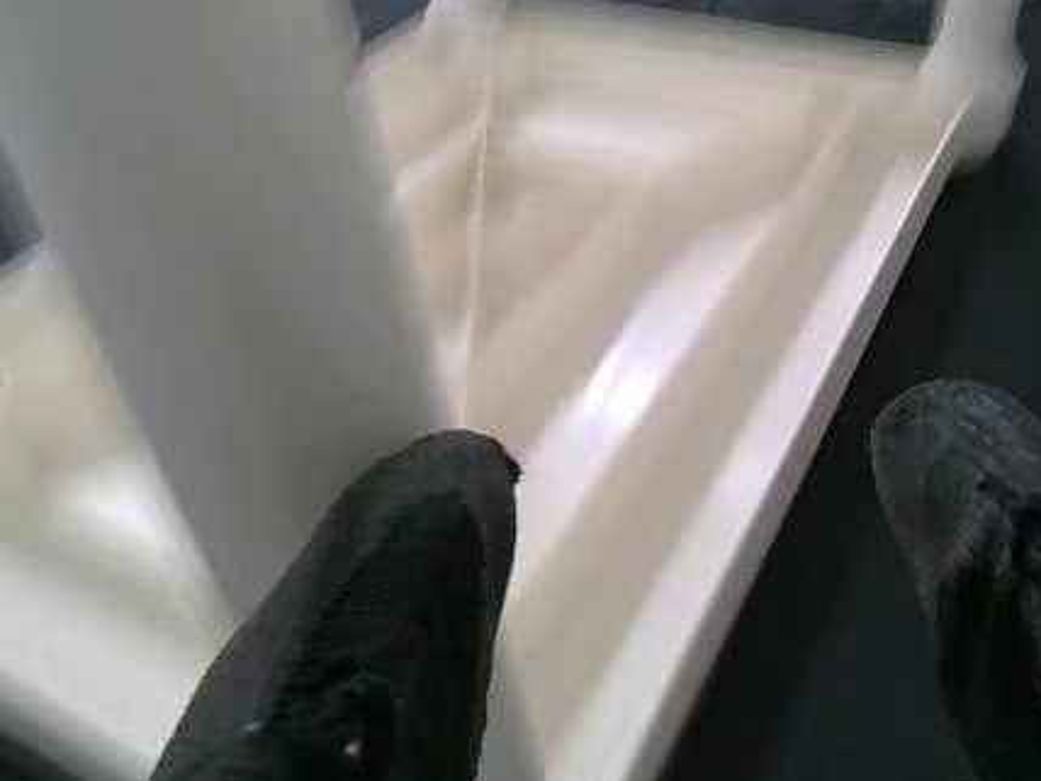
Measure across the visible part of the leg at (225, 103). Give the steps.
Actual size ≈ 3.0 cm
Opposite edges: (29, 196), (350, 45)
Size in pixels = √((350 − 29)² + (196 − 45)²) = 355 px
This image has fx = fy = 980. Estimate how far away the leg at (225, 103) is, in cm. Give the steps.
Depth = focal length × actual size ÷ size in pixels = 980 × 3.0 ÷ 355 = 8.3 cm
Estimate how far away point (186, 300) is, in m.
0.084
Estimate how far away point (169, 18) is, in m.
0.076
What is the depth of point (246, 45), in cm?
8.1
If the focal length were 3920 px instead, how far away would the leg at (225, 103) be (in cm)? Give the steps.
Depth = focal length × actual size ÷ size in pixels = 3920 × 3.0 ÷ 355 = 33.1 cm
